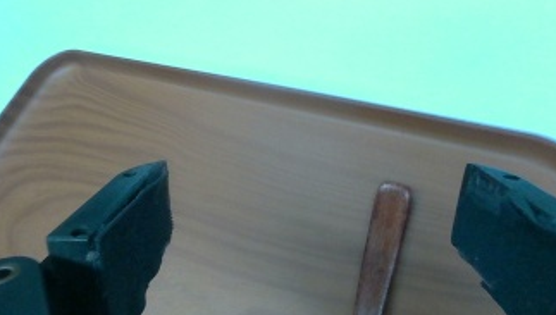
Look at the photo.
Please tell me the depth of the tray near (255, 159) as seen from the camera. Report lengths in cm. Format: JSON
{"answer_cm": 21.7}

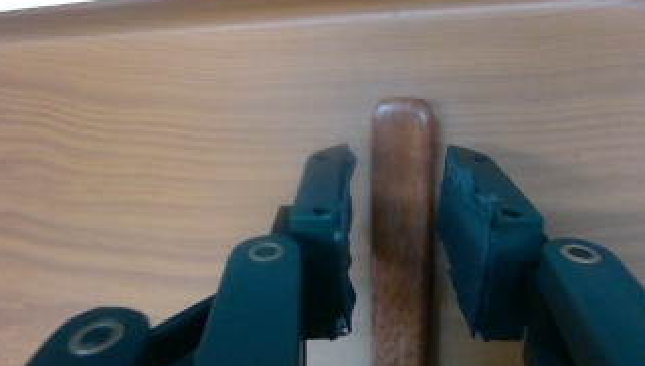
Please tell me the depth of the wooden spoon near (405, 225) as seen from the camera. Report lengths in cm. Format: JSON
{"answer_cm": 10.9}

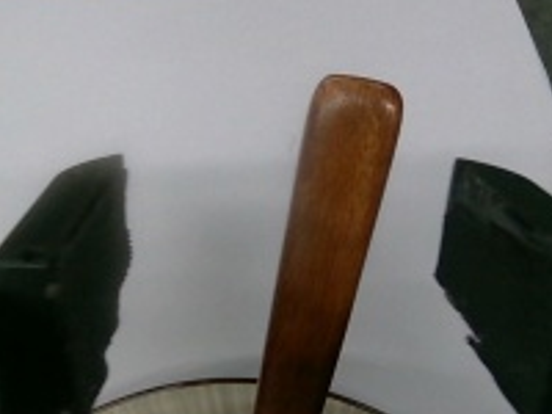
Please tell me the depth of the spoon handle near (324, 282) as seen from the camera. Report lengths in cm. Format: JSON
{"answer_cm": 8.9}

